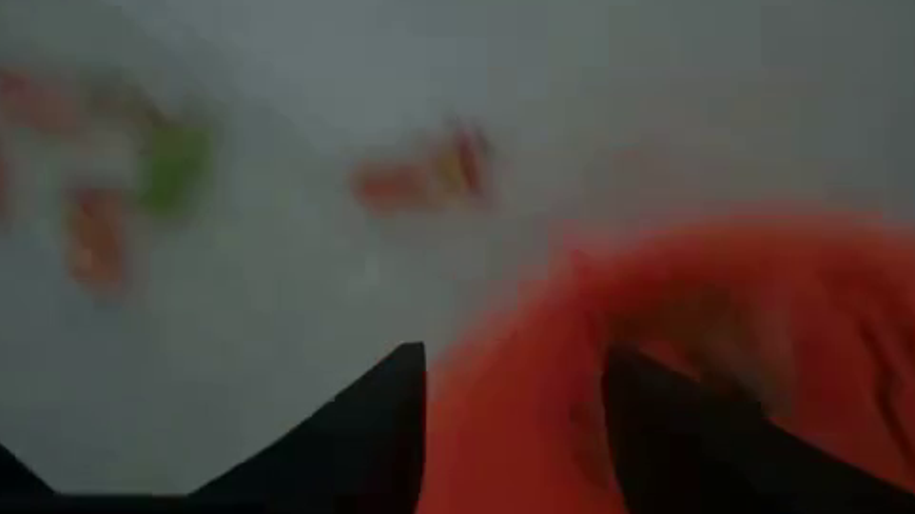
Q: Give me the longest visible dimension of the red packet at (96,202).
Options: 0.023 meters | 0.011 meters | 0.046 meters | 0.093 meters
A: 0.046 meters
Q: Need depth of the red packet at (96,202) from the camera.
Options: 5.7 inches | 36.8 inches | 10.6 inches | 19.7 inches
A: 10.6 inches
